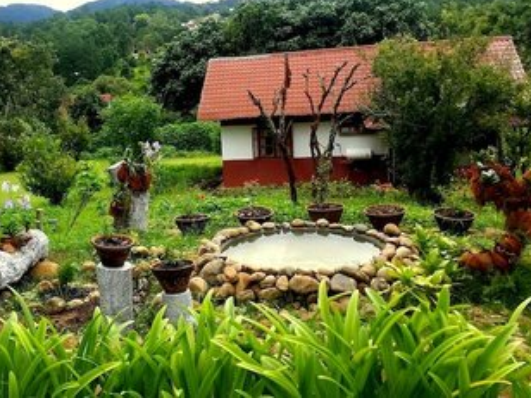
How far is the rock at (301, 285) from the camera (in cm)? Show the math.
Endpoints: (288, 283), (318, 286)
Real span ~ 29.9 cm
Span in pixels = sqrt((318 - 288)**2 + (286 - 283)**2) = 30 px
Focal length ~ 680 px
Depth = focal length * real span / span in pixels = 680 * 29.9 / 30 = 677.7 cm
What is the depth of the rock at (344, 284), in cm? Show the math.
Endpoints: (329, 283), (357, 283)
Real span ~ 28.1 cm
Span in pixels = 357 - 329 = 28 px
Depth = focal length * real span / span in pixels = 680 * 28.1 / 28 = 682.4 cm
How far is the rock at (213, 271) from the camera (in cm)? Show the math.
Endpoints: (222, 258), (204, 279)
Real span ~ 30.4 cm
Span in pixels = sqrt((222 - 204)**2 + (279 - 258)**2) = 28 px
Depth = focal length * real span / span in pixels = 680 * 30.4 / 28 = 738.3 cm
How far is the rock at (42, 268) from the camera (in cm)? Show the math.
Endpoints: (31, 270), (59, 270)
Real span ~ 34.5 cm
Span in pixels = 59 - 31 = 28 px
Depth = focal length * real span / span in pixels = 680 * 34.5 / 28 = 837.9 cm
